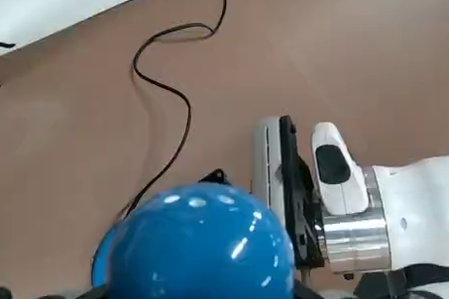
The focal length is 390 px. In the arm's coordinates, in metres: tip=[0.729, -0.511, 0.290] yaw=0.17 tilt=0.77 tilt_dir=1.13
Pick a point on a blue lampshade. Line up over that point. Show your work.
Blue lampshade: at (198, 274)
Spot straight below the gripper: (214, 259)
Error right in the picture ≈ -0.026 m
Error up in the picture ≈ -0.013 m
Picture right, in the arm's axes = (cos(yaw), sin(yaw)) = (cos(0.17), sin(0.17)) = (0.986, 0.169)
Picture up, in the arm's axes = (-sin(yaw), cos(yaw)) = (-0.169, 0.986)
Move = error right · picture right + error up · picture up = -0.026 · (0.986, 0.169) + (-0.013) · (-0.169, 0.986) = (-0.023, -0.017) m
Target = tip + move = (0.729, -0.511) + (-0.023, -0.017) = (0.706, -0.528) m
Length of the move = √((-0.023)² + (-0.017)²) = 0.029 m
Lined up already (within 0.02 m)? 0.029 ≥ 0.02, so no
